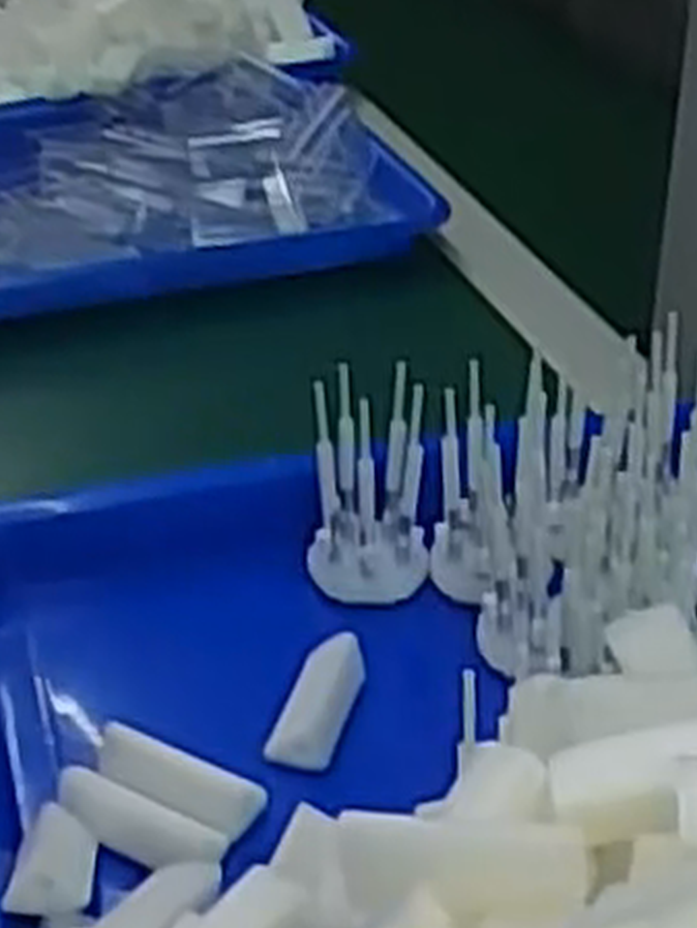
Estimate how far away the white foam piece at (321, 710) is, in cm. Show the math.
Endpoints: (349, 632), (291, 769)
Actual span ≈ 4.3 cm
Span in the image = √((349 − 291)² + (769 − 632)²) = 149 px
Focal length ≈ 1580 px
Distance from the camera = focal length × actual span ÷ span in the image = 1580 × 4.3 ÷ 149 = 45.6 cm
